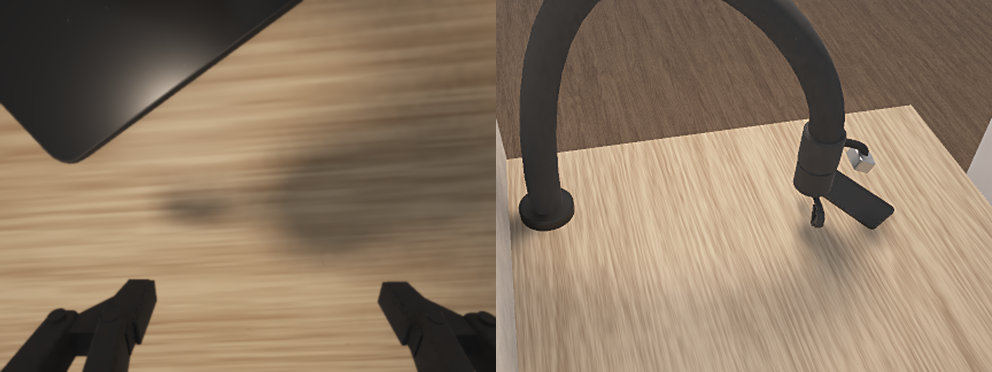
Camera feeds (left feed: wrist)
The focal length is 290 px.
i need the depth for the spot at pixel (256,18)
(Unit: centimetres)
9.8

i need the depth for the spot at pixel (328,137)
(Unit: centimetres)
12.2

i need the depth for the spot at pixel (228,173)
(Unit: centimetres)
13.0

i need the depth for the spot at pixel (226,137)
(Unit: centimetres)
12.3

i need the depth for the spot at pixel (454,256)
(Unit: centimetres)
14.5

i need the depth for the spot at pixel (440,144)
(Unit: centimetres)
12.3

